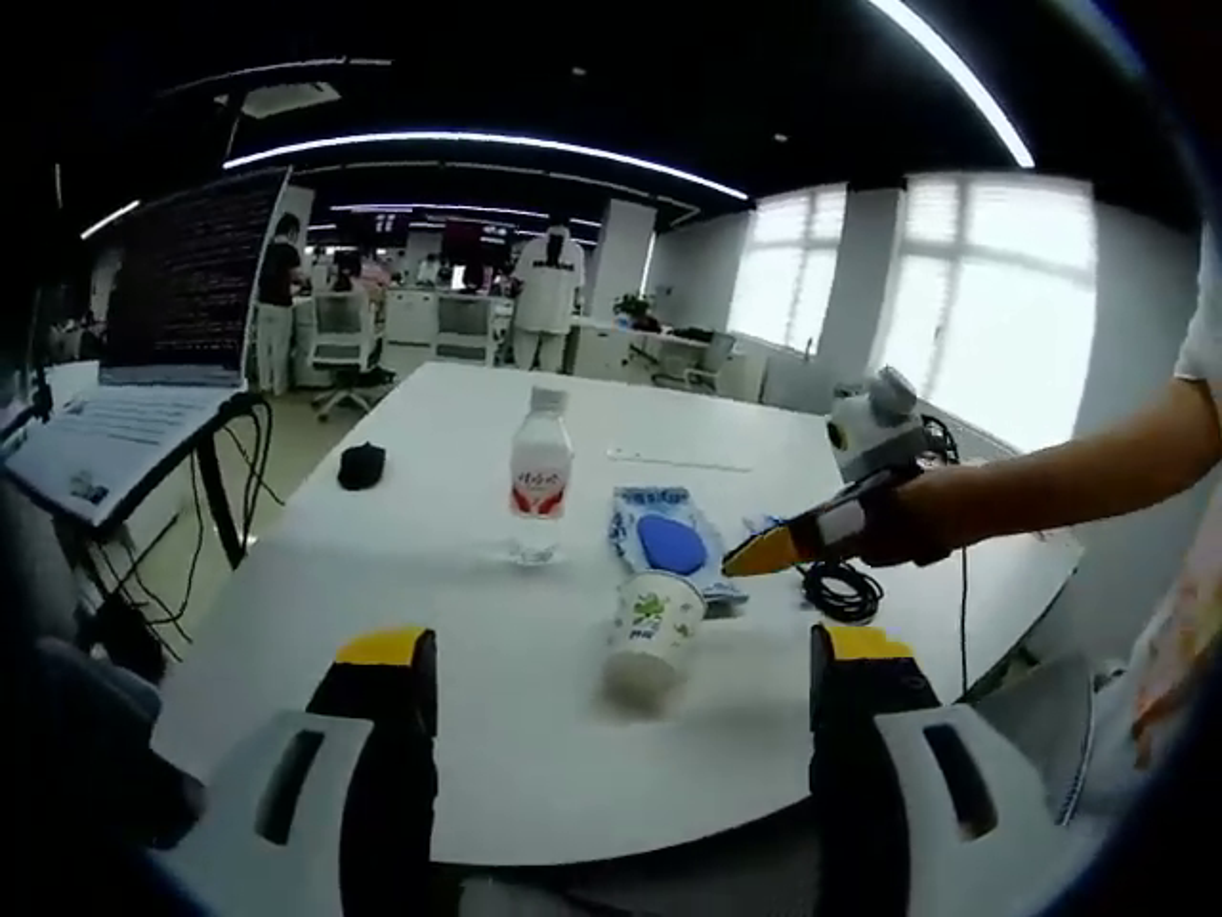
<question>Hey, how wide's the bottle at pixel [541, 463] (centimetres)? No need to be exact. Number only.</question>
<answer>5</answer>
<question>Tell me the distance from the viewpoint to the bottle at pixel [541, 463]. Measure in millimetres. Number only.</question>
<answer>339</answer>
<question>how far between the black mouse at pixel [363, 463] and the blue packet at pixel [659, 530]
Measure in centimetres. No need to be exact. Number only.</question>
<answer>39</answer>
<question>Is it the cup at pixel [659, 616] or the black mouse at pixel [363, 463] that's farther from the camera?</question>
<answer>black mouse</answer>
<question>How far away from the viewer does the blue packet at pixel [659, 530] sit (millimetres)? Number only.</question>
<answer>472</answer>
